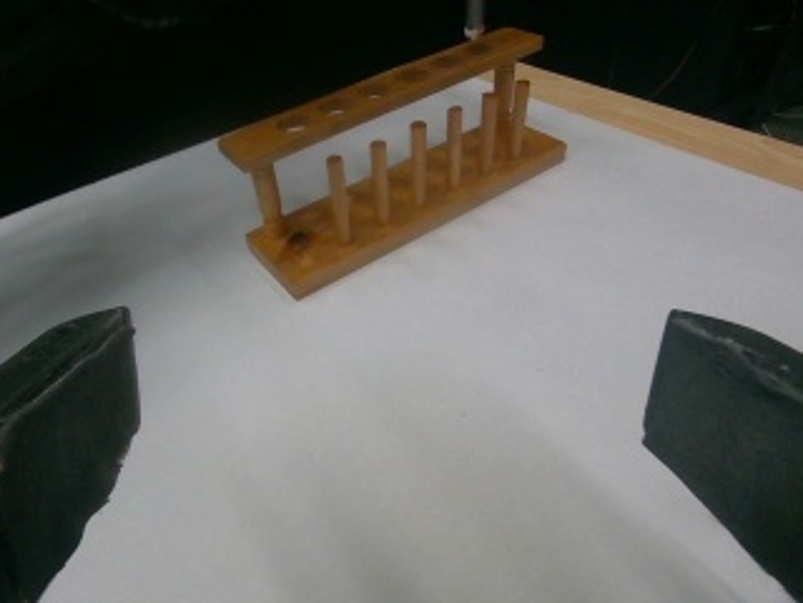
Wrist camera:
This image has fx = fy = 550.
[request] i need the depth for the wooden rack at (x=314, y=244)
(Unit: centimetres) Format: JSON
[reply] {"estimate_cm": 35.1}
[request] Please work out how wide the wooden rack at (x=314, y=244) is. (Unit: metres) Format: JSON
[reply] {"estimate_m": 0.106}
